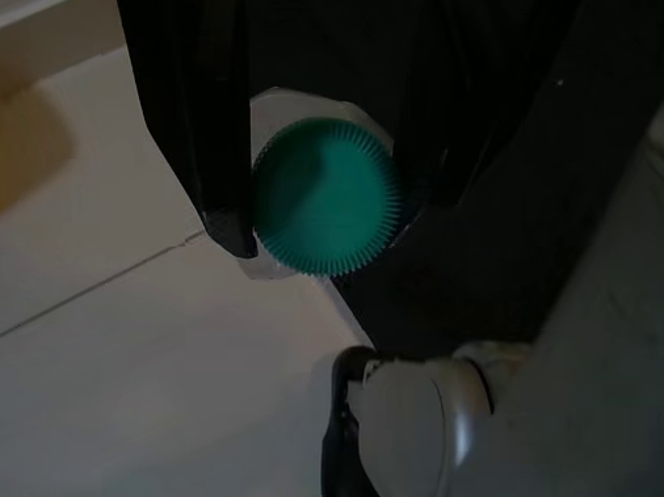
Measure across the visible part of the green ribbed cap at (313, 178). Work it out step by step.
Real size ≈ 2.9 cm
Endpoints: (274, 134), (380, 254)
Size in the image = √((380 - 274)² + (254 - 134)²) = 160 px
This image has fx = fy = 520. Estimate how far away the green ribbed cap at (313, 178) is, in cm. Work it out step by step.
Depth = focal length · real size / size in the image = 520 · 2.9 / 160 = 9.4 cm
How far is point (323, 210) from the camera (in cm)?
9.5
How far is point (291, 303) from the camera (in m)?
0.609
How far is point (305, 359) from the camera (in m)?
0.590
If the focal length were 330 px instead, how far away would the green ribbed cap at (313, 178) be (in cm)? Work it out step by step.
Depth = focal length · real size / size in the image = 330 · 2.9 / 160 = 6.0 cm
